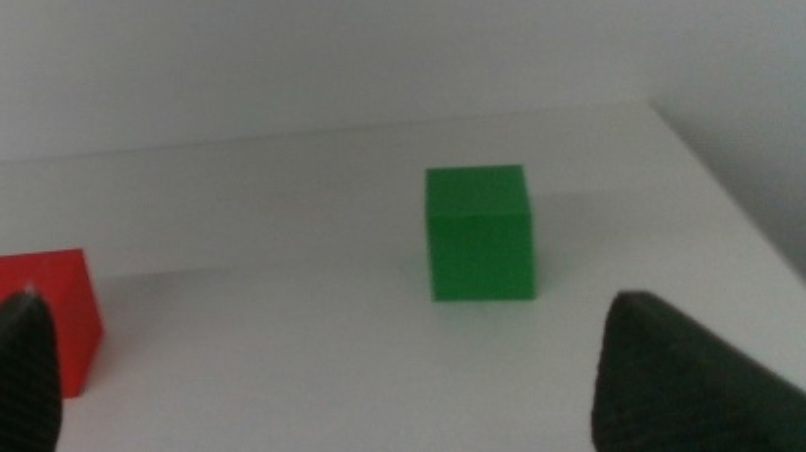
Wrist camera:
Query: Need the left-right offset of the green cube at (478,234) wrt the fingertips.
1) 9 cm to the left
2) 9 cm to the right
Result: 2
Query: Measured only along the gripper's pointing direction, how far away from the fingertips is the green cube at (478,234)?
1) 14 cm
2) 28 cm
Result: 2
